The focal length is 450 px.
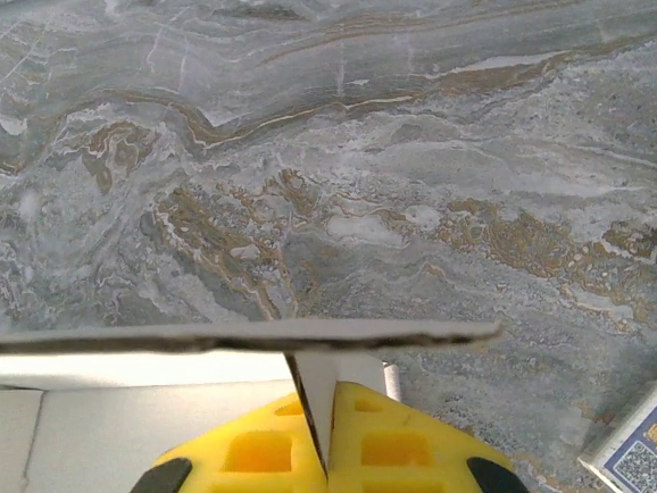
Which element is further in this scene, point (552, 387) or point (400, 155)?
point (400, 155)

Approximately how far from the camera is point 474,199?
21.6 centimetres

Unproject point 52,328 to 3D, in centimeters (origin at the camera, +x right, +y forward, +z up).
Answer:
(-15.8, 25.1, -4.7)

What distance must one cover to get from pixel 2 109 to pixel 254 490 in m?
0.364

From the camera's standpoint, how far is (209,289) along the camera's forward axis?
0.236 meters

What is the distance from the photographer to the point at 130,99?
0.287m

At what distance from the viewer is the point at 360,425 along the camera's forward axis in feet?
0.243

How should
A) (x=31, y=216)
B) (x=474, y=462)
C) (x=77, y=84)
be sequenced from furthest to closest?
(x=77, y=84), (x=31, y=216), (x=474, y=462)

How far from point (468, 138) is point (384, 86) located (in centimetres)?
5.6

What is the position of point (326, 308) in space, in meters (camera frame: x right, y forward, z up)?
(-0.001, 0.218, -0.030)

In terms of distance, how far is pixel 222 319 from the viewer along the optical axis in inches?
9.01

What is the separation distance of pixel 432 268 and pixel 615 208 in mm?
86

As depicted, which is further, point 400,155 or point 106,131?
point 106,131

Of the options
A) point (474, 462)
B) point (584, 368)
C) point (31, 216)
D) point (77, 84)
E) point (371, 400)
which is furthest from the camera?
point (77, 84)

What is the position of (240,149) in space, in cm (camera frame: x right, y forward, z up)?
(-5.1, 25.6, 5.6)

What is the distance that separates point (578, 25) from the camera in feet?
0.750

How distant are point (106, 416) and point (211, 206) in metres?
0.119

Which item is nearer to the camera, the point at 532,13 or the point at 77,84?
the point at 532,13

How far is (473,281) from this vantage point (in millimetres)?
205

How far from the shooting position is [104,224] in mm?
264

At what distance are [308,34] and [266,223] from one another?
0.122 m

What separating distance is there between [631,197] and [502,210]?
2.17 inches

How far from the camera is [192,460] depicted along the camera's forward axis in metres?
0.064
